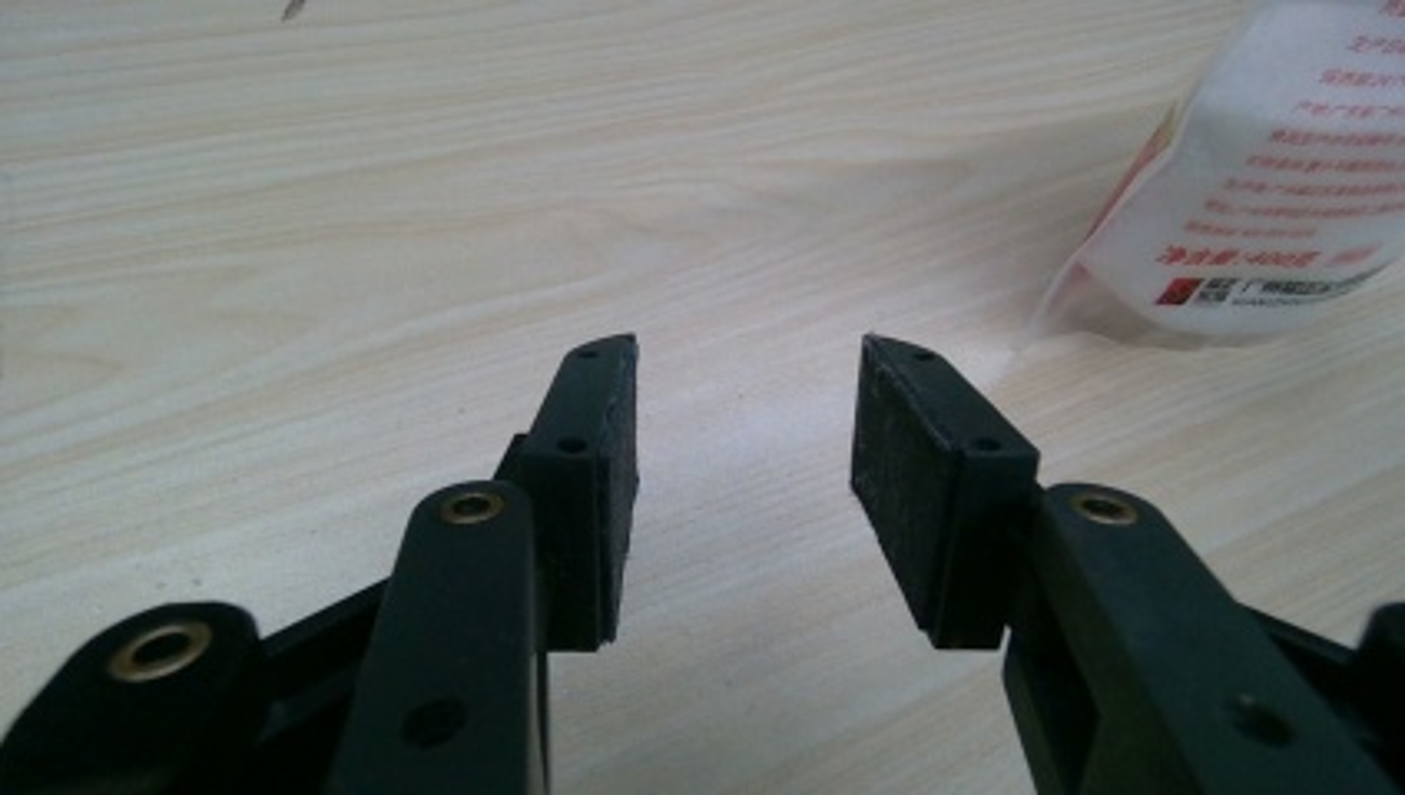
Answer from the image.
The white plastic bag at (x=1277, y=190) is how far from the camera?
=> 14.5 centimetres
